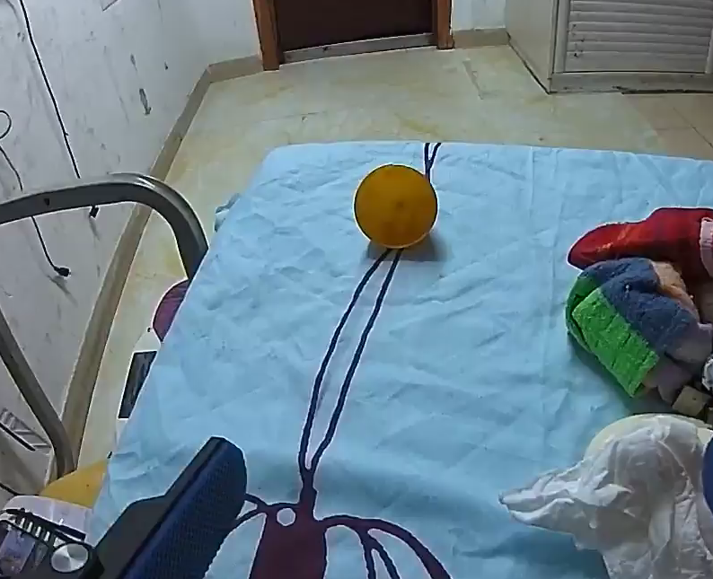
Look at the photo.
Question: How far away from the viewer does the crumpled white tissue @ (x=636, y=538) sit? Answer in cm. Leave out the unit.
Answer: 14.2

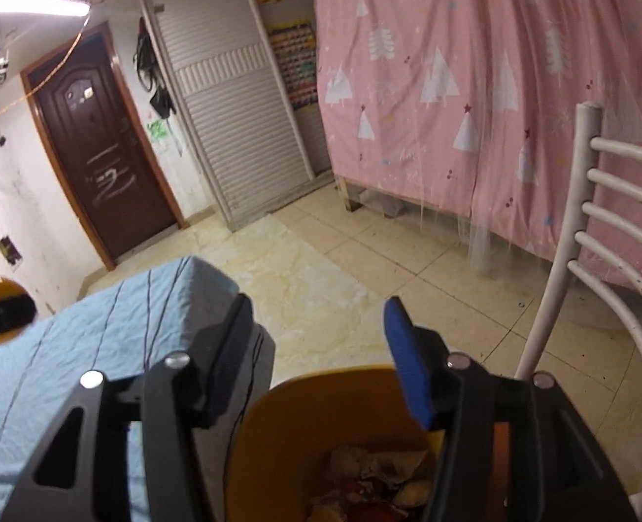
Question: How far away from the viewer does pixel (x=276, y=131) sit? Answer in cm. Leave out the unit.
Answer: 203.5

